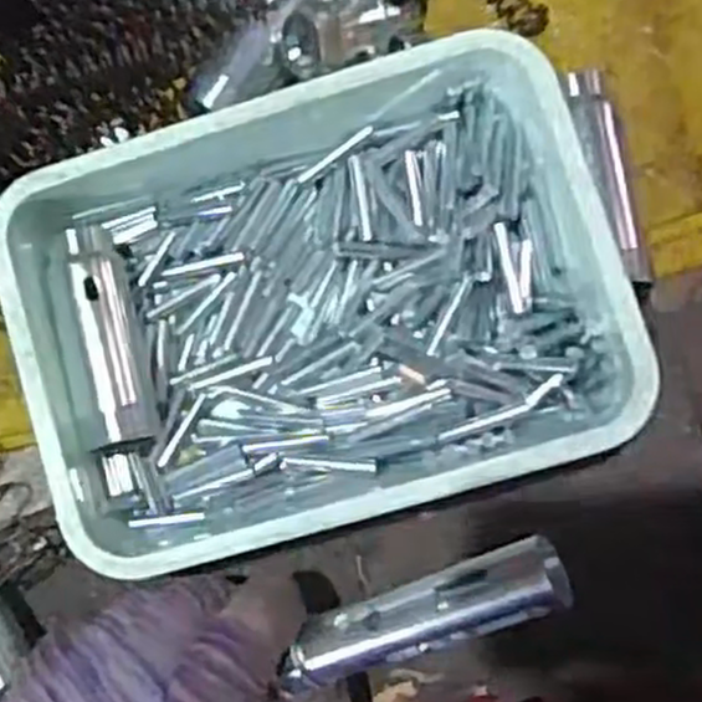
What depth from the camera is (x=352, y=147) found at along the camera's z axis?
1.034ft

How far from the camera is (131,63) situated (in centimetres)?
30.7

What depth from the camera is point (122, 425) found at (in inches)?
11.06

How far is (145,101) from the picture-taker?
310mm

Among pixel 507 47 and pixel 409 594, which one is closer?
pixel 409 594

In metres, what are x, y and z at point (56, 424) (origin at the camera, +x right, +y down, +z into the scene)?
(-0.088, 0.022, 0.271)

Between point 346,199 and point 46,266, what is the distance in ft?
0.322

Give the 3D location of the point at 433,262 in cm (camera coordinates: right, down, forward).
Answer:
(2.3, -2.7, 30.8)

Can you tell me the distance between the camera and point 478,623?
0.799 ft

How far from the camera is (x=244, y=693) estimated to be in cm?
23.5

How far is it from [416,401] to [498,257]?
0.050 m

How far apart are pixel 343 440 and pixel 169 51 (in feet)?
0.452

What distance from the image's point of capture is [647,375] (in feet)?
0.932

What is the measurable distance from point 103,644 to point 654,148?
233 mm

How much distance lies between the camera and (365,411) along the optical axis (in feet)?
1.005

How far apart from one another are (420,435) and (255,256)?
7.9cm

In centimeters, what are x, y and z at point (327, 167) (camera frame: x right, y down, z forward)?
(-1.0, -5.9, 31.6)

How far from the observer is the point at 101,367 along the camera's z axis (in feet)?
0.929

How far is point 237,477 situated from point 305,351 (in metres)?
0.047
